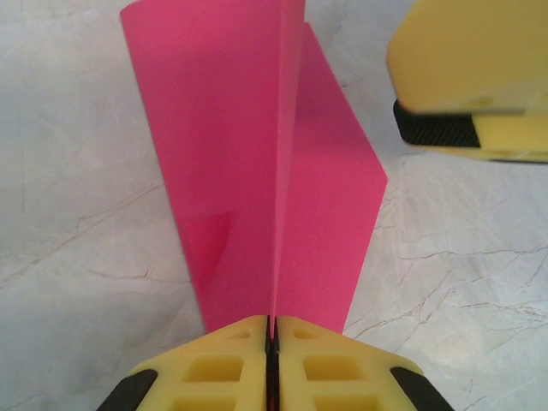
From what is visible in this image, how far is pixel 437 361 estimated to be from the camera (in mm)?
130

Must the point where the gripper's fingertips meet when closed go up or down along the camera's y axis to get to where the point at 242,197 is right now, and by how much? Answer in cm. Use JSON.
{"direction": "up", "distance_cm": 3.9}

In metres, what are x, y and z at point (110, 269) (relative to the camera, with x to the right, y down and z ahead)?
(-0.049, 0.019, 0.104)

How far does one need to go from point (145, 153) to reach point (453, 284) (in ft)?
0.457

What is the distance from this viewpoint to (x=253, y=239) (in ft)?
0.399

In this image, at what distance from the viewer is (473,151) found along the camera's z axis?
0.331 feet

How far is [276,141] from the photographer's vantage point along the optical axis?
0.460ft

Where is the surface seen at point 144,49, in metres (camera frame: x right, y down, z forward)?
(-0.051, -0.064, 0.136)

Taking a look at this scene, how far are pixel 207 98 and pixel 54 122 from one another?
56 millimetres

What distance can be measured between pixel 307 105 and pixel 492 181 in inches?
4.43

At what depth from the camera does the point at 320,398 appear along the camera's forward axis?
5.6 cm

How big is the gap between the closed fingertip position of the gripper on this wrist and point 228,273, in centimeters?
2.9

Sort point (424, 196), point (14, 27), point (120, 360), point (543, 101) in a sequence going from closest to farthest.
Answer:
point (543, 101) → point (120, 360) → point (14, 27) → point (424, 196)

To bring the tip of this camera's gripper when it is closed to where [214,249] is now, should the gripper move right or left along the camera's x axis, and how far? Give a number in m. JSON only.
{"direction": "left", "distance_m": 0.020}

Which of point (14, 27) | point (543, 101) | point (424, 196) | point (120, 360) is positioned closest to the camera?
point (543, 101)

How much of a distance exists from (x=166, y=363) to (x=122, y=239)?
55 mm

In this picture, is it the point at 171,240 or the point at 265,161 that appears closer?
the point at 171,240

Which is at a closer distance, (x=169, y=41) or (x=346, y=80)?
(x=169, y=41)

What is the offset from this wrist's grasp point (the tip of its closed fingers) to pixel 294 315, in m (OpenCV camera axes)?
(0.008, 0.002, 0.022)

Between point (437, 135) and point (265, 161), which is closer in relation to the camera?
point (437, 135)

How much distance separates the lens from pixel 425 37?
0.200 ft

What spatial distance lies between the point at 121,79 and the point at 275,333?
0.110 m

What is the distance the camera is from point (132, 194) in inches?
4.50

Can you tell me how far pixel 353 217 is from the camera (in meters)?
0.141

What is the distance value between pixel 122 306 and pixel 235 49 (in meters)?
0.117

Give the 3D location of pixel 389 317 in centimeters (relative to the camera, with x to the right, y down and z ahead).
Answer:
(4.7, 4.3, 13.0)

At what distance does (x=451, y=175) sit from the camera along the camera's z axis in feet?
0.567
